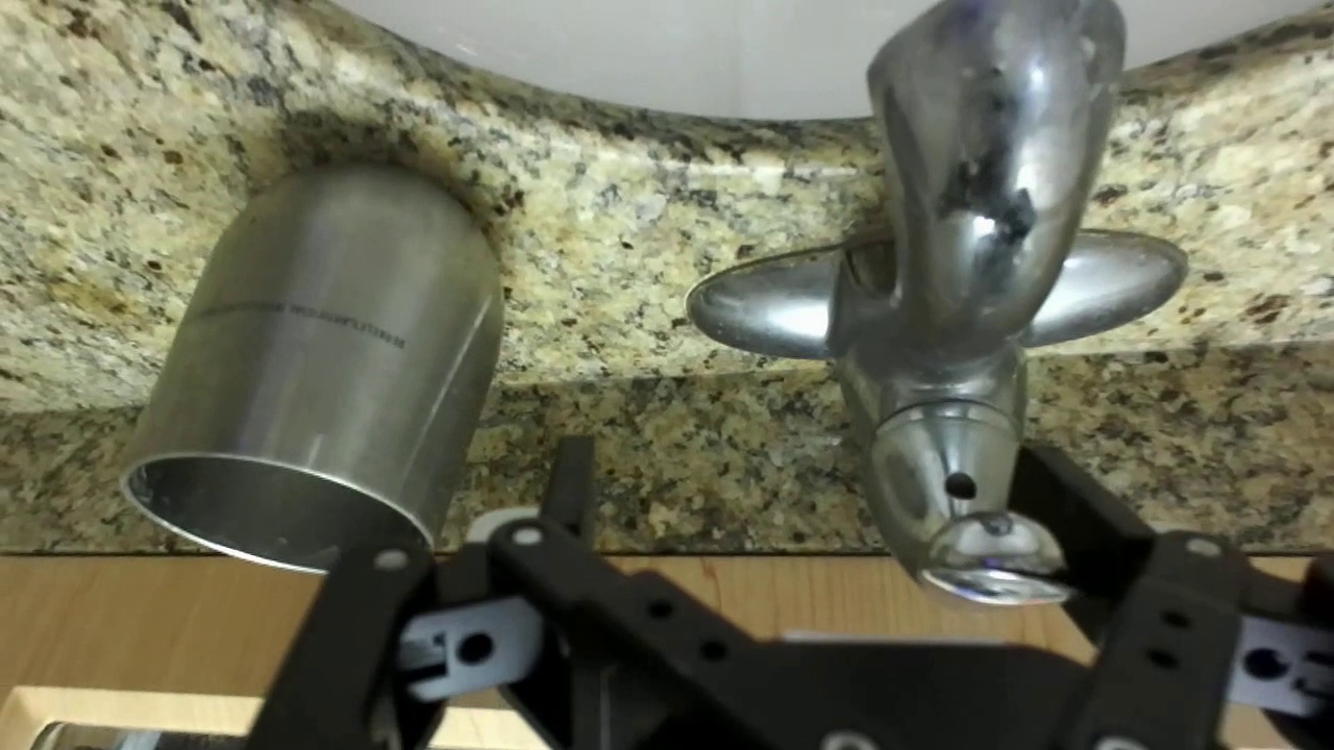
Regarding the picture, is the metal cup down or up from the tap?
Answer: down
To end up at the tap, does the backsplash have to move farther from the camera or closer to it?
Answer: closer
in the frame, does the backsplash sit left or right of the tap?
Answer: left
quick one: does the metal cup move right or left to get to the backsplash?
Answer: right
hey, quick one: if someone slid the metal cup over to the backsplash, would it be getting closer to the camera or farther from it?
Answer: farther
To bring the backsplash over to the tap, does the robot need to move it down or up in the image?
Answer: up
